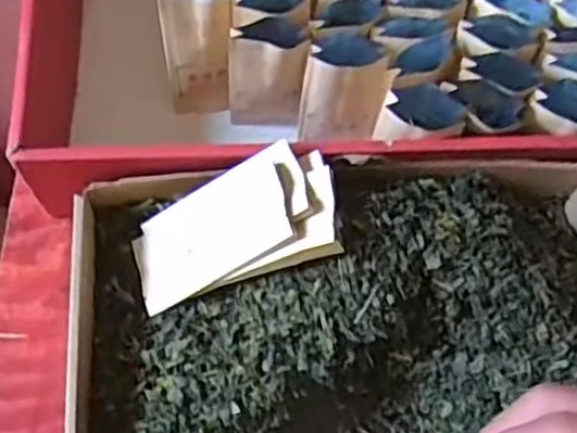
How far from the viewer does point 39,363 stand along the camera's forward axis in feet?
1.574

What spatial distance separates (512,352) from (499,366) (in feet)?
0.038

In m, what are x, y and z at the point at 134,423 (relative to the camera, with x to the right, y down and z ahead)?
(-0.088, 0.118, 0.409)

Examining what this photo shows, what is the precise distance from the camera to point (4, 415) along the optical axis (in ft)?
1.516

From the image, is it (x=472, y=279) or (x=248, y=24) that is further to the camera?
(x=248, y=24)

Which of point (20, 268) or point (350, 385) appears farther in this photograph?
point (20, 268)

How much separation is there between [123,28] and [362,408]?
1.152 ft

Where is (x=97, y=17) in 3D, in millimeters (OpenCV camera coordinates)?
(-153, -159, 578)

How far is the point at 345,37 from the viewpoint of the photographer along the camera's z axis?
45.5 cm

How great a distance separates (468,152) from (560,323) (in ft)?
0.365

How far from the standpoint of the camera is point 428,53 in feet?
1.567

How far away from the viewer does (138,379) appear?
1.378 ft

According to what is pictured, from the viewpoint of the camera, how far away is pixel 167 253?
443mm

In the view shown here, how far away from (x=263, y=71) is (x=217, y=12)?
0.047 metres

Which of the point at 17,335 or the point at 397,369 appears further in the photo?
the point at 17,335

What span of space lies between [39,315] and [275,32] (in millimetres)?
246

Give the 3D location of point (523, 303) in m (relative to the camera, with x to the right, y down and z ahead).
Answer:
(0.130, 0.048, 0.414)

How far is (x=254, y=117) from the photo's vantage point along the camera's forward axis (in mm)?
535

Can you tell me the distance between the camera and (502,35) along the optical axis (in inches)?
18.30

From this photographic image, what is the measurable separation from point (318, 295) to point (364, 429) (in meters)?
0.105

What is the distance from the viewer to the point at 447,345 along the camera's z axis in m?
0.434
